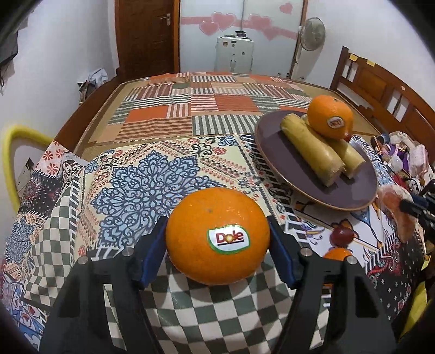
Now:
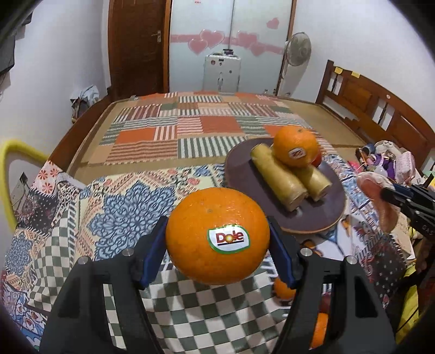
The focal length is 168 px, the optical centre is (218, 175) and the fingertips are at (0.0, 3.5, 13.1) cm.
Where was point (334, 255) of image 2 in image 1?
[368, 238]
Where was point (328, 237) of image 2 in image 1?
[362, 218]
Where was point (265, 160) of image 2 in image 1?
[299, 130]
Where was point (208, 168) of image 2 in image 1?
[234, 138]
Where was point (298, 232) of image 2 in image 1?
[335, 207]
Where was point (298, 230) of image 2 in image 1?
[335, 206]
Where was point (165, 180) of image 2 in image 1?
[185, 149]
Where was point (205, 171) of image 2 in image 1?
[231, 141]
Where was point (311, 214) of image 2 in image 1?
[346, 192]
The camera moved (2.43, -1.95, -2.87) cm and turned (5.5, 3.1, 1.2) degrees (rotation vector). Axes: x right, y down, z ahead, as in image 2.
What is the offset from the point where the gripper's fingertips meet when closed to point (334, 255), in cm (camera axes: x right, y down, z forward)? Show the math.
Match in image 1: (368, 238)
Lens distortion: too large to triangulate
Estimated depth ~ 15.8 cm
Right of the camera ~ 15.0 cm
Down from the camera ~ 10.3 cm
From the fingertips = (right, down, depth) - fingertips = (15.0, 10.3, 15.8) - (0.0, 3.5, 13.1) = (15.0, 6.8, 2.7) cm
Between the fingers? no
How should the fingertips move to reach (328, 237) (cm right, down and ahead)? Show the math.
Match in image 1: (362, 218)
Lens distortion: too large to triangulate
Estimated depth ~ 17.9 cm
Right of the camera ~ 15.0 cm
Down from the camera ~ 8.4 cm
From the fingertips = (right, down, depth) - fingertips = (15.0, 8.4, 17.9) - (0.0, 3.5, 13.1) = (15.0, 4.9, 4.8) cm
Between the fingers? no
